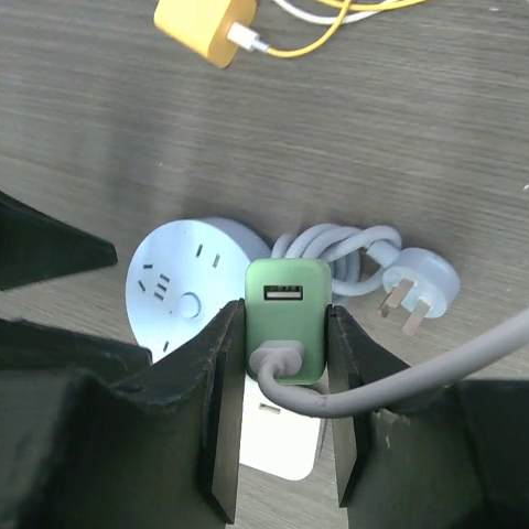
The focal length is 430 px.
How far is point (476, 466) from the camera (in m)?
0.032
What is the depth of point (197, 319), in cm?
25.2
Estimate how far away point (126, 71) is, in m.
0.285
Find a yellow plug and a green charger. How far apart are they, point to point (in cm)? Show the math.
Yellow plug: at (201, 24), depth ≈ 23.6 cm
Green charger: at (289, 291), depth ≈ 13.3 cm
Offset across the image ≈ 14.9 cm
Depth offset = 23.6 − 13.3 = 10.3 cm
Distance = √(offset across the image² + depth offset²) = √(14.9² + 10.3²) = 18.1 cm
